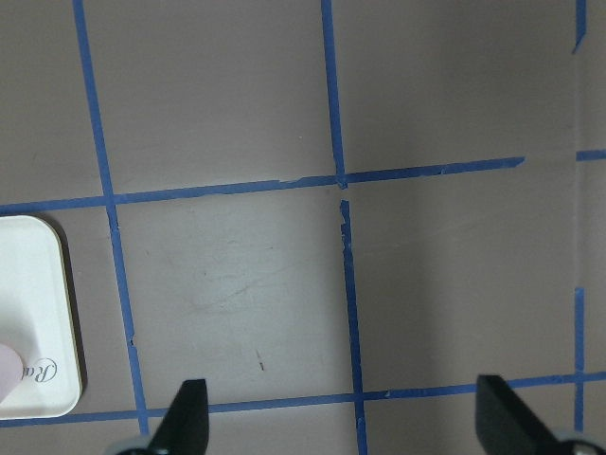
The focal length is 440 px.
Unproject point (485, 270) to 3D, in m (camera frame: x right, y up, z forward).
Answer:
(0.188, -0.043, 0.460)

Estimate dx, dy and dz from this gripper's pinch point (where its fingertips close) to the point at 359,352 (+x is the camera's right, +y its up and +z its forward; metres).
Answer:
(0.046, -0.075, 0.315)

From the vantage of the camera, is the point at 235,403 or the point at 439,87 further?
the point at 235,403

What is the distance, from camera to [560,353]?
1.552 feet

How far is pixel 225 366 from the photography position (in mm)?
480

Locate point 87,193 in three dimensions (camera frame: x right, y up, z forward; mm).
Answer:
(-225, 37, 453)

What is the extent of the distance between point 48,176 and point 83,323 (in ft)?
0.523

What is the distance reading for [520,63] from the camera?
0.429 metres

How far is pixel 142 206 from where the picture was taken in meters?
0.454

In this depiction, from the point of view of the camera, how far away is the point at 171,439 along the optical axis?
0.111 metres

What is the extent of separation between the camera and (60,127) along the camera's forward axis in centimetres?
44.3

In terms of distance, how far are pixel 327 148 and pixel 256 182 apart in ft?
0.263

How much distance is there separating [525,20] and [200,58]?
0.318 meters

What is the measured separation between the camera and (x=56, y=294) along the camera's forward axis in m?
0.466

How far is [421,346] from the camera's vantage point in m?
0.474

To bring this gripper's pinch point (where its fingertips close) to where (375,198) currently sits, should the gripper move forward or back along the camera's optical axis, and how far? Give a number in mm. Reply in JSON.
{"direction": "forward", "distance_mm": 290}

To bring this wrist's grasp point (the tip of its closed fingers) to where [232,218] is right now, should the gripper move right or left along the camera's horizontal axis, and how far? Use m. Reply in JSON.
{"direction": "left", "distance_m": 0.088}

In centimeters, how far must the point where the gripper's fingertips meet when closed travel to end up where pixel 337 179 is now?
30.8

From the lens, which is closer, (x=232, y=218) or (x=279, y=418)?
(x=232, y=218)

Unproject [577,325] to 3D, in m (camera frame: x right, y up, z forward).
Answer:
(0.290, -0.103, 0.468)

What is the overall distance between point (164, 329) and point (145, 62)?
0.276 m

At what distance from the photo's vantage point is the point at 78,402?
48.8 cm

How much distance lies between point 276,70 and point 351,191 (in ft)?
0.464

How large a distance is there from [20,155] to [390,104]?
0.379 m

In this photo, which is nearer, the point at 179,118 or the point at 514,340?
the point at 179,118
